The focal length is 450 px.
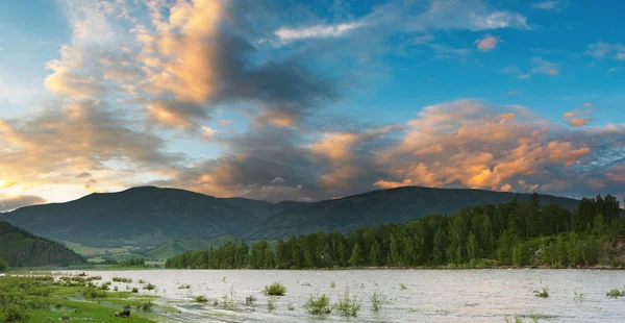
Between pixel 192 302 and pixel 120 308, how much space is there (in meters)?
17.9

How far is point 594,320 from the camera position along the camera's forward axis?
1937 inches

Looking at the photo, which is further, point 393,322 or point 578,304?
point 578,304

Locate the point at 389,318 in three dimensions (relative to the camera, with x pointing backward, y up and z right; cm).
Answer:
(-5412, -1868, 912)

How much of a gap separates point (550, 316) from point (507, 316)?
458 cm

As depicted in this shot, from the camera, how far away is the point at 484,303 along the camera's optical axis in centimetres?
6744

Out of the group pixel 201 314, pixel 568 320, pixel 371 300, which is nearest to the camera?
pixel 568 320

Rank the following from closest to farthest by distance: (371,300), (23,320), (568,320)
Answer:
1. (23,320)
2. (568,320)
3. (371,300)

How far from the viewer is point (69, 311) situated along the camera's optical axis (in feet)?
178

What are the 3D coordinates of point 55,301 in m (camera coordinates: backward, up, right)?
(-64.69, -19.96, -36.57)

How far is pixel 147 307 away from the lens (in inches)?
2552

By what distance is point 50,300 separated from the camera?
65188 millimetres

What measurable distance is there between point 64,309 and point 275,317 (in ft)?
84.4

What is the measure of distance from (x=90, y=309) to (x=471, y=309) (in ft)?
161

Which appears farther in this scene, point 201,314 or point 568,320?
point 201,314

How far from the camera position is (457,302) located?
69625mm

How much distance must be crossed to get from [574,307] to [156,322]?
52.1 metres

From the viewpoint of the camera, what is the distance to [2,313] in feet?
140

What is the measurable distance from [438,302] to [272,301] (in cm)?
2718

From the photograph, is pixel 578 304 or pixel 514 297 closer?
pixel 578 304

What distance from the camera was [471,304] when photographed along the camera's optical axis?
218ft

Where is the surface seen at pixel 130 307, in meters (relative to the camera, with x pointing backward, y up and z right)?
(-65.31, -21.05, -26.14)

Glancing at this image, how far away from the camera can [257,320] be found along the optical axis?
5419 centimetres
